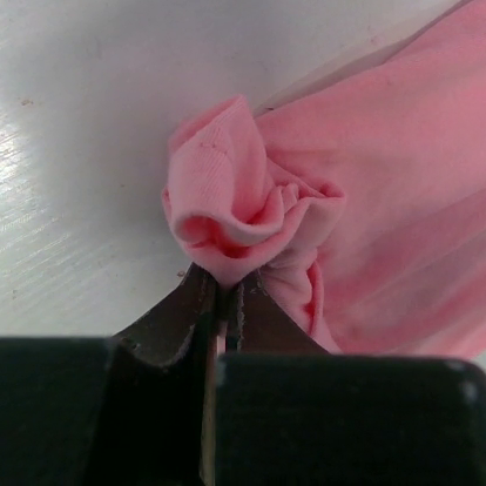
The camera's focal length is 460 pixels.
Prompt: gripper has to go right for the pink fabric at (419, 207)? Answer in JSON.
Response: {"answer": true}

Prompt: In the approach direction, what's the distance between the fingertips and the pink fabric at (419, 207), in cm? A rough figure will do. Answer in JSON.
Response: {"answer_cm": 3}

